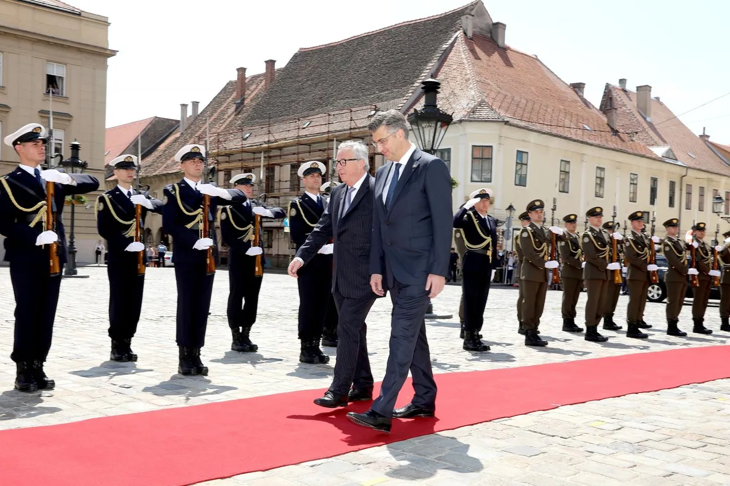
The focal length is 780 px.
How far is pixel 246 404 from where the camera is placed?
570cm

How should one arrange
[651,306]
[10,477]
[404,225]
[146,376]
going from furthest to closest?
1. [651,306]
2. [146,376]
3. [404,225]
4. [10,477]

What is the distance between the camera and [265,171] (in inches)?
1759

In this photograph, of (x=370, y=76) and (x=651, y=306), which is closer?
(x=651, y=306)

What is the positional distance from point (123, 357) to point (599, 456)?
4.87m

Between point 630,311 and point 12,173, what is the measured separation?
30.5 ft

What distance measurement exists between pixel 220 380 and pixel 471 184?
94.3 ft

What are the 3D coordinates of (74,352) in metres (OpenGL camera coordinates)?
(-3.04, -1.15, -8.16)

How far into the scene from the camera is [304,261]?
618 cm

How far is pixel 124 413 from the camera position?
537 cm

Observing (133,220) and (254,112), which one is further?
(254,112)

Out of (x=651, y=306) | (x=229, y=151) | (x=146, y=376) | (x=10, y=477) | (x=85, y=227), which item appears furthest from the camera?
(x=229, y=151)

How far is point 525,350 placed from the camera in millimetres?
9711

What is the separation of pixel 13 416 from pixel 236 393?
1.65 metres

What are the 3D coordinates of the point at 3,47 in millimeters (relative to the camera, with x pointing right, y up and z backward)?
(-17323, 9364, -37281)

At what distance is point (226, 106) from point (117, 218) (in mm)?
48564

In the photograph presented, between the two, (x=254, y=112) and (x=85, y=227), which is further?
(x=254, y=112)

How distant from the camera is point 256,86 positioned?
5359 centimetres

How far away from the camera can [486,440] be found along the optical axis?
16.0 ft

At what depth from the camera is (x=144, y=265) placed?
7.99 metres

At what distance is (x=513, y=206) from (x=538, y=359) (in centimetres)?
2699

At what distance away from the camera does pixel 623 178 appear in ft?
137

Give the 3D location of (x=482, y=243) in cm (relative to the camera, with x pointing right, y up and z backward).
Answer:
(144, 0, -954)
